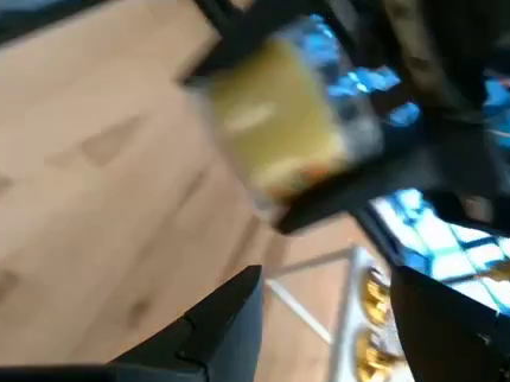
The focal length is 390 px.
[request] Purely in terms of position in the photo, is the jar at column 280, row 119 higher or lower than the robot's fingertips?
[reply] higher
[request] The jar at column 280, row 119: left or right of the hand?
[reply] left
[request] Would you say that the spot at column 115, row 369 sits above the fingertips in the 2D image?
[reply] no
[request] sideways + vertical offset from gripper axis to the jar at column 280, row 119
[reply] 1.6 cm left, 4.2 cm up
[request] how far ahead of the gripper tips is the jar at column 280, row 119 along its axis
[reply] 1.9 cm
